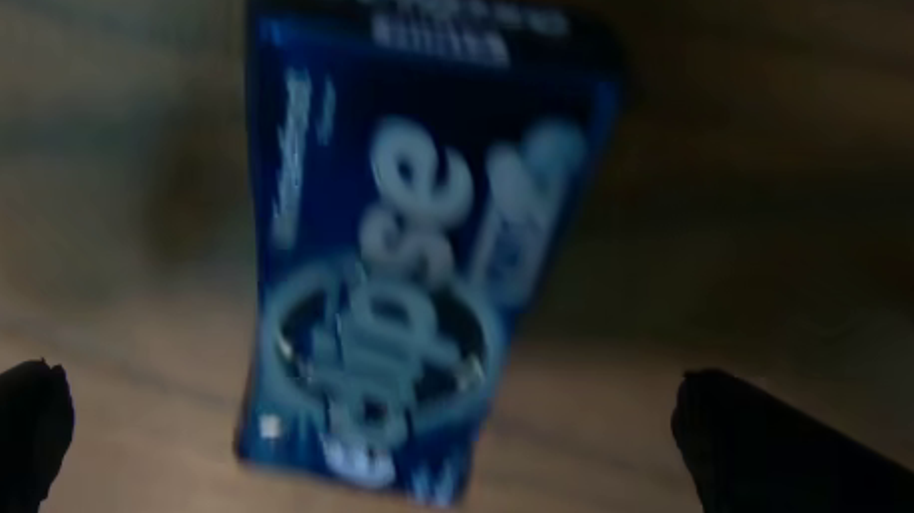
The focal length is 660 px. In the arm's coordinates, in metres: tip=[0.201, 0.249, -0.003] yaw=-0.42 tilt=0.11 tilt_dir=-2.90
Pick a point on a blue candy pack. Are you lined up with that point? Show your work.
Blue candy pack: pixel (424, 300)
Spot straight below the gripper: (381, 368)
Offset right in the picture ~ 0.006 m
Offset up in the picture ~ 0.018 m
Picture right, in the arm's axes = (cos(yaw), sin(yaw)) = (cos(-0.42), sin(-0.42)) = (0.913, -0.408)
Picture up, in the arm's axes = (-sin(yaw), cos(yaw)) = (0.408, 0.913)
Move = offset right * picture right + offset up * picture up = 0.006 * (0.913, -0.408) + 0.018 * (0.408, 0.913) = (0.013, 0.014) m
Target = tip + move = (0.201, 0.249) + (0.013, 0.014) = (0.214, 0.263) m
Length of the move = sqrt(0.013**2 + 0.014**2) = 0.019 m
Lined up (within 0.02 m)? 0.019 < 0.02, so yes
